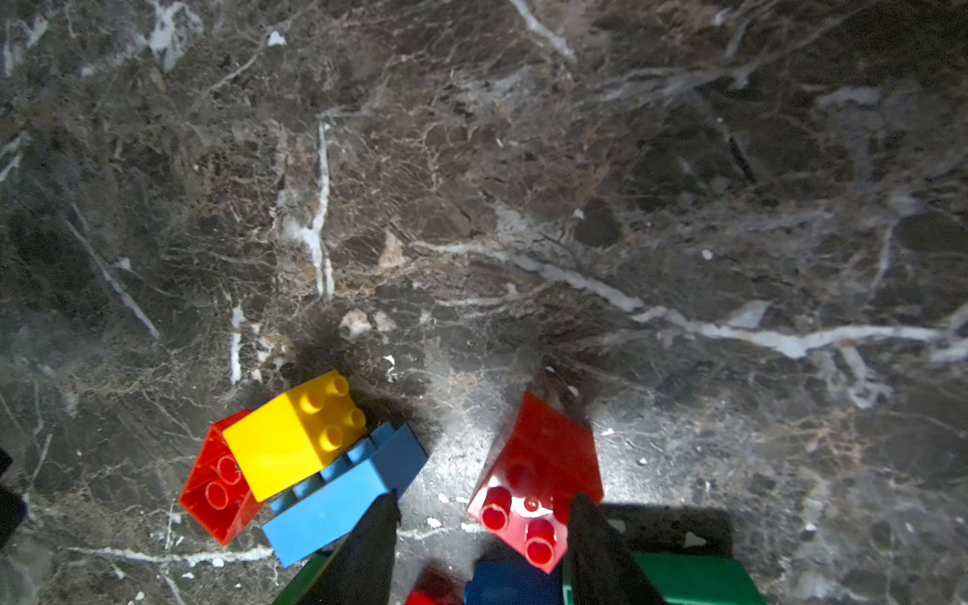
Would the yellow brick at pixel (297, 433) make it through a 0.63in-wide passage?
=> no
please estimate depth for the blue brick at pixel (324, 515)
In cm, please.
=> about 13.3cm
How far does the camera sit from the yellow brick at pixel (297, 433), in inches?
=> about 5.2in
